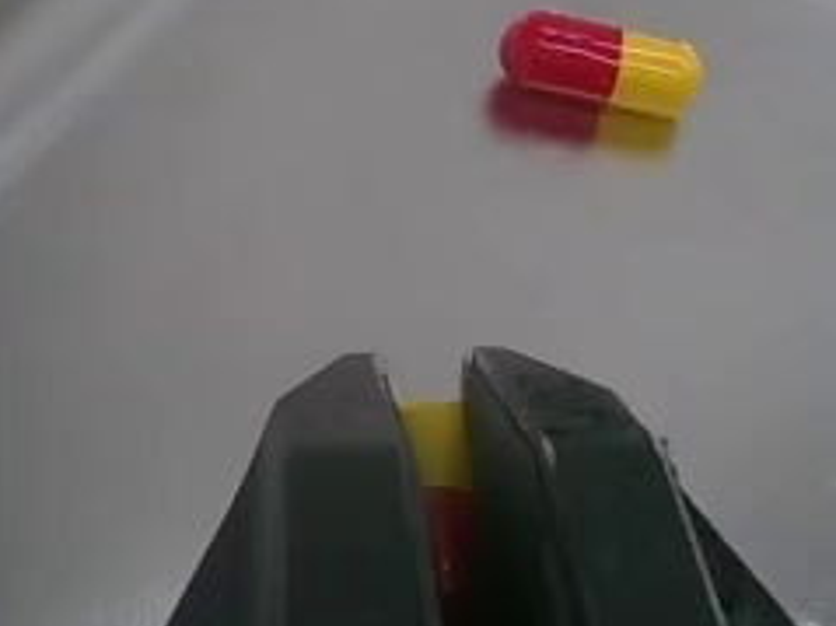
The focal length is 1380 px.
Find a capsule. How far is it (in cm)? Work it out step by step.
Location: (564, 54)
Edges: (501, 40), (695, 87)
Apparent span = √((695 − 501)² + (87 − 40)²) = 200 px
True span ≈ 1.8 cm
Depth = focal length × true span / apparent span = 1380 × 1.8 / 200 = 12.4 cm
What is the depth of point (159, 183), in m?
0.120
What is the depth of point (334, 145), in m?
0.124
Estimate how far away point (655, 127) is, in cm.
12.9
